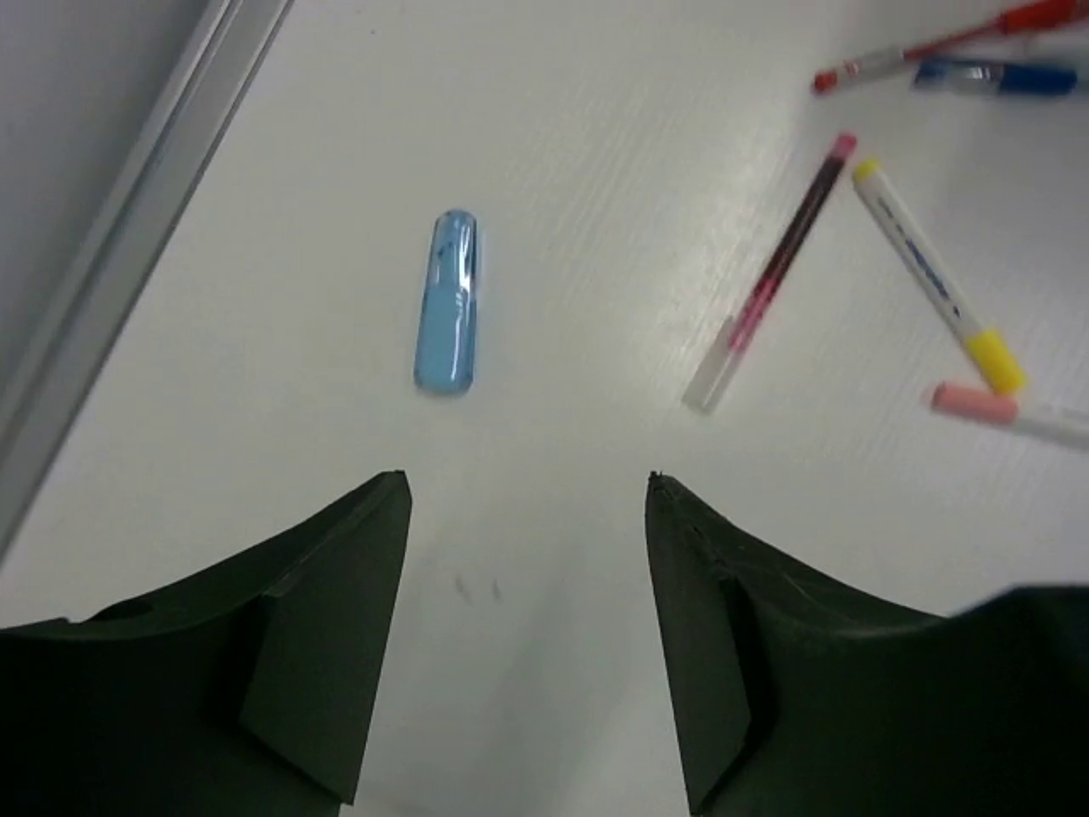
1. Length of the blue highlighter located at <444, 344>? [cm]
8.7 centimeters
